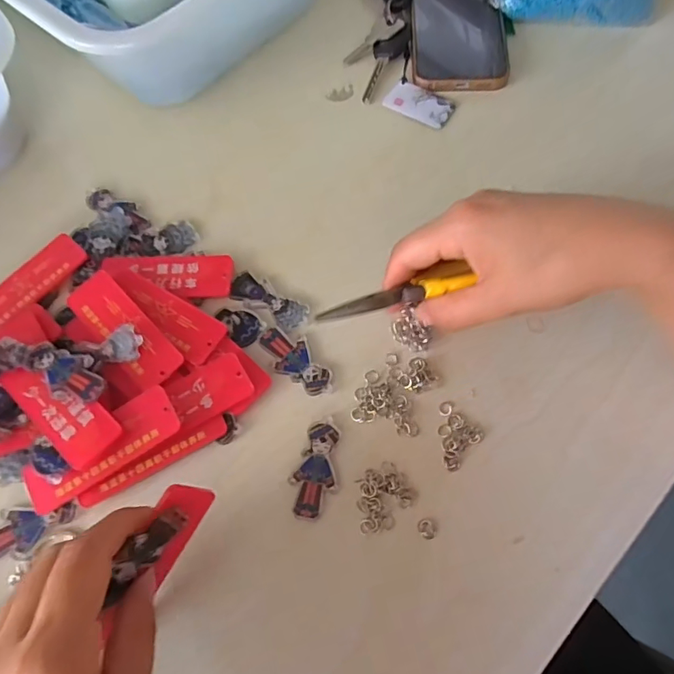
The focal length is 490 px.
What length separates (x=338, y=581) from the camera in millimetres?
244

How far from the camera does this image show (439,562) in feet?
0.801

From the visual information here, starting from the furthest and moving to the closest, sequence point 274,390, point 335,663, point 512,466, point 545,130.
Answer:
point 545,130, point 274,390, point 512,466, point 335,663

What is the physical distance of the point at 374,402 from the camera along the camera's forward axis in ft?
0.905

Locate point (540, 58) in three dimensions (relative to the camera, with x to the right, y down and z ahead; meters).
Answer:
(0.160, -0.218, 0.383)

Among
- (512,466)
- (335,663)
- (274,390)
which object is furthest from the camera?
(274,390)

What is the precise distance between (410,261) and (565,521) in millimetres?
156

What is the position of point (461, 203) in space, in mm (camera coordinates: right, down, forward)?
(59, -63, 231)

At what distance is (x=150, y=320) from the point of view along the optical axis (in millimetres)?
299

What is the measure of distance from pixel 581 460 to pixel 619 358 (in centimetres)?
6.4

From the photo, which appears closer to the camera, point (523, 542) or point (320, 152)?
point (523, 542)

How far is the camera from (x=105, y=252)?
33.0cm

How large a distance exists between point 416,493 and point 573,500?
0.082 metres

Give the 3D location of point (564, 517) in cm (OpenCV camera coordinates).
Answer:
(11.8, 9.4, 24.7)

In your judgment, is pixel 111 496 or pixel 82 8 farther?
pixel 82 8

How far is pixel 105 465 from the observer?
0.263 metres

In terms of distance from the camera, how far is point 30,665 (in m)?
0.163

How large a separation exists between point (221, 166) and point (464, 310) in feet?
0.712

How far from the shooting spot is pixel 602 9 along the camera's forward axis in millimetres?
376

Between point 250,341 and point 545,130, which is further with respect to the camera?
point 545,130

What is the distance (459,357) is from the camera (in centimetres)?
28.8

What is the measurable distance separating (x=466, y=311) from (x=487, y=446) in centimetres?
7.8

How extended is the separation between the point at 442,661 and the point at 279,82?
0.399 meters
